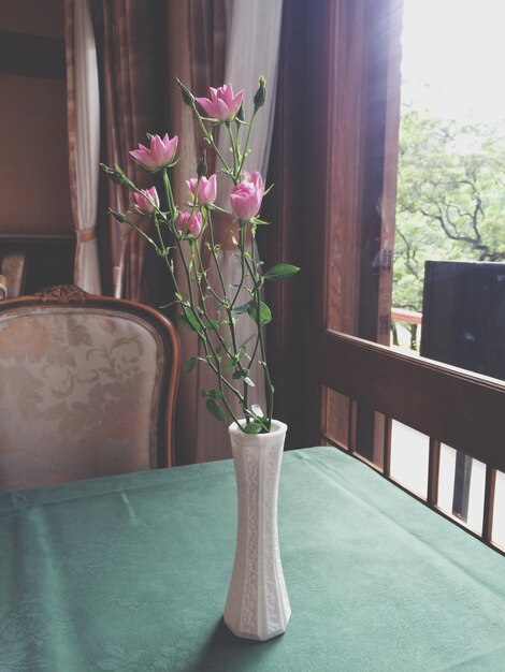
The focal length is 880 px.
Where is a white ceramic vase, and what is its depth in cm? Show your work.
Pixel: (257, 537)
Endpoints: (257, 434), (257, 638)
Apparent span = 638 - 434 = 204 px
Actual span ≈ 20.4 cm
Depth = focal length · actual span / apparent span = 880 · 20.4 / 204 = 88.0 cm
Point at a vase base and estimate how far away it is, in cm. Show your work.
Pixel: (258, 634)
Endpoints: (231, 631), (286, 629)
Apparent span = √((286 - 231)² + (631 - 629)²) = 55 px
Actual span ≈ 5.5 cm
Depth = focal length · actual span / apparent span = 880 · 5.5 / 55 = 88.0 cm
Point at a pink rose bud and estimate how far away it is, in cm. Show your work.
Pixel: (247, 196)
Endpoints: (240, 218), (255, 173)
Apparent span = √((255 - 240)² + (218 - 173)²) = 47 px
Actual span ≈ 4.2 cm
Depth = focal length · actual span / apparent span = 880 · 4.2 / 47 = 78.6 cm
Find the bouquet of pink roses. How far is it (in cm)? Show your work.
Pixel: (192, 261)
Endpoints: (179, 84), (247, 432)
Apparent span = √((247 - 179)² + (432 - 84)²) = 355 px
Actual span ≈ 33.8 cm
Depth = focal length · actual span / apparent span = 880 · 33.8 / 355 = 83.8 cm
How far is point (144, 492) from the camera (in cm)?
126.7
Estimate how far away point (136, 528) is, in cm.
114.4
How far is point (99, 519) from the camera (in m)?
1.18
